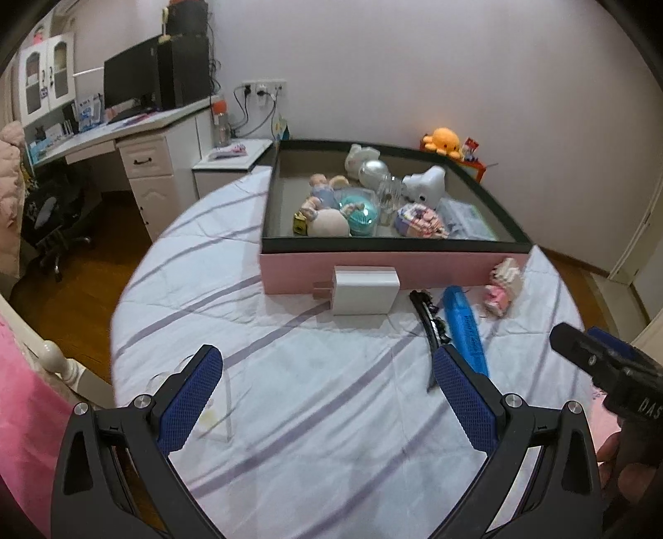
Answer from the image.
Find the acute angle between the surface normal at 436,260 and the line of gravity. ~87°
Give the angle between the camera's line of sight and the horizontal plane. ~45°
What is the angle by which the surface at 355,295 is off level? ~83°
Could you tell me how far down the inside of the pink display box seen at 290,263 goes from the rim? ~2.0 in
